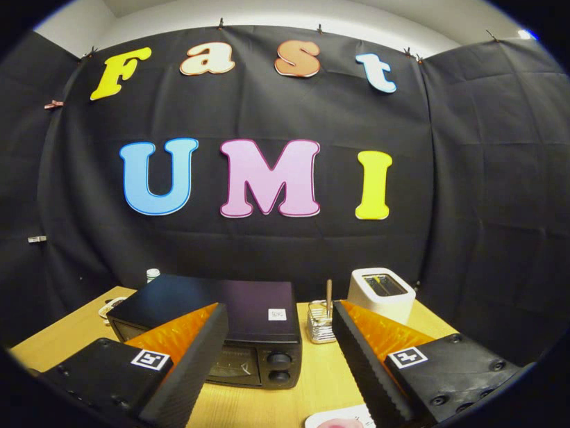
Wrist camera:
**Question:** Tell me the distance from the camera to the spot at pixel (312, 112). Answer in inches.
**Answer:** approx. 31.8 inches

**Question:** Work out how far the spot at pixel (155, 91) is from the camera's viewpoint. Answer in inches.
**Answer:** approx. 27.4 inches

**Question:** Say the depth of the spot at pixel (273, 97). Answer in inches.
**Answer:** approx. 30.6 inches

